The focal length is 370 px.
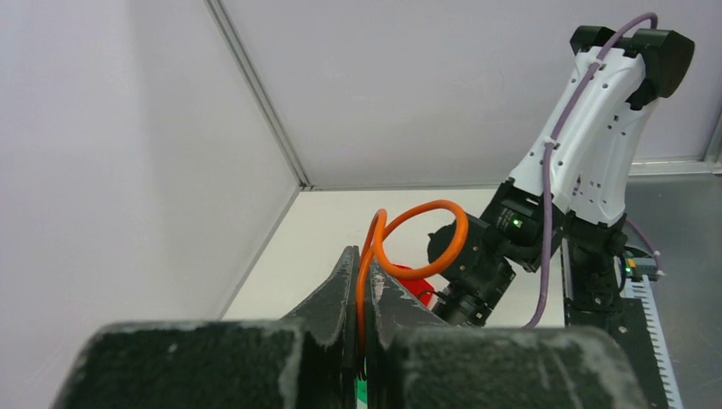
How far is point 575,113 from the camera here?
1.321 feet

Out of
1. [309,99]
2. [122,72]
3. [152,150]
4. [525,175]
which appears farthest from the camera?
[309,99]

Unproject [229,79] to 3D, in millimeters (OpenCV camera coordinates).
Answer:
(-341, -313, 909)

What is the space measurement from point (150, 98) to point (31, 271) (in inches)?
14.28

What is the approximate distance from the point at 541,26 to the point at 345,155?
0.578 m

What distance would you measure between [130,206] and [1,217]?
18.2 centimetres

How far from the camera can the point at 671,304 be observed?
23.13 inches

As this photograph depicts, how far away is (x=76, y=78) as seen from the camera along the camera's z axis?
1.972 feet

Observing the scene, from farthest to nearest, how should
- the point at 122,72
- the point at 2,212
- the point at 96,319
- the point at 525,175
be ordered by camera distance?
the point at 122,72 > the point at 96,319 > the point at 2,212 > the point at 525,175

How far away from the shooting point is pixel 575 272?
2.186ft

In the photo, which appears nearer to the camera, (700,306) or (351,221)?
(700,306)

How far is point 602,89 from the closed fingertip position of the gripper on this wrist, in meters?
0.382

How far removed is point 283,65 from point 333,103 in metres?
0.154

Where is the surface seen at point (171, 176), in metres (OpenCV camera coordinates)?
(-0.406, -0.060, 0.759)

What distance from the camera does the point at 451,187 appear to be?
1004 millimetres

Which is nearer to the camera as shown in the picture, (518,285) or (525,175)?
(525,175)

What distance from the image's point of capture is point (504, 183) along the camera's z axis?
42.8 centimetres

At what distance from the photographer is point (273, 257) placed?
943 millimetres

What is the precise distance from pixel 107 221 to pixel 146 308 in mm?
183

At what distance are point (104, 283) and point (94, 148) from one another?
233 mm

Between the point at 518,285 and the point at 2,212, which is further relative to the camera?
the point at 518,285

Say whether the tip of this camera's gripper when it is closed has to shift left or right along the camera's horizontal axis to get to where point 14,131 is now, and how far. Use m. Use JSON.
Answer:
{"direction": "left", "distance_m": 0.510}

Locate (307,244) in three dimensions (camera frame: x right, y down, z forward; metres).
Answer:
(-0.151, 0.098, 0.942)

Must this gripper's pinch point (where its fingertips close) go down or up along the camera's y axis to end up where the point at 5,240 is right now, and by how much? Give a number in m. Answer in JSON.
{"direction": "down", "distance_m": 0.031}

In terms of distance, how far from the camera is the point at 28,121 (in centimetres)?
54.4

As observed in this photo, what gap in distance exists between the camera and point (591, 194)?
0.547 meters

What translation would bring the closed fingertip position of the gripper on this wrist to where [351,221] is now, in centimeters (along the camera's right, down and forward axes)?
(-3.9, 2.4, 80.8)
